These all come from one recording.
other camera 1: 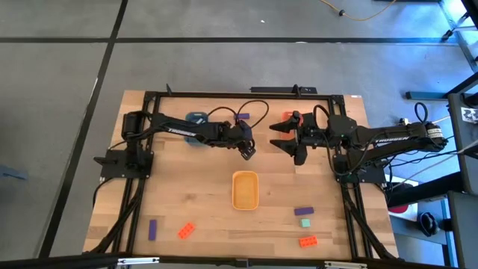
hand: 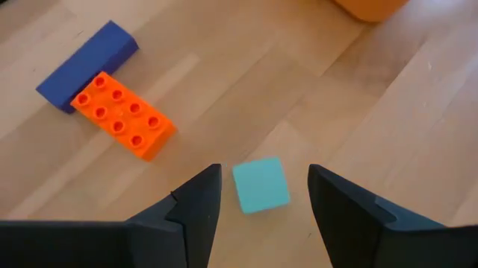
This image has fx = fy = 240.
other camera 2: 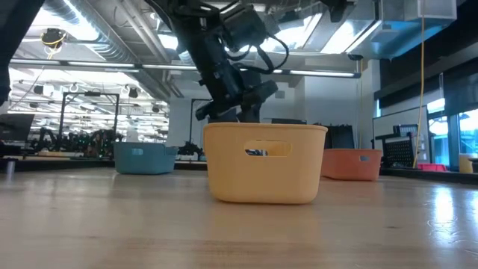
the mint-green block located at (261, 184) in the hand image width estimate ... 3.2 centimeters.
